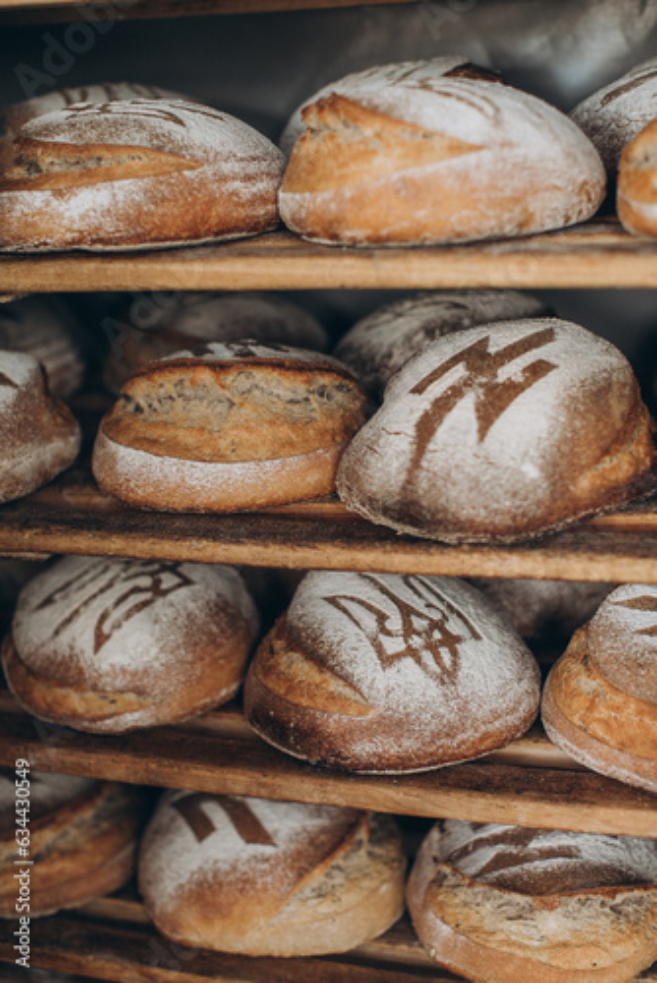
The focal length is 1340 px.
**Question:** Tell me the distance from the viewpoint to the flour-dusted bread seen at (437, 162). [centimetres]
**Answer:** approx. 93.6 cm

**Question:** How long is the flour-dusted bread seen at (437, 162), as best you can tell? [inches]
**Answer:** approx. 8.7 in

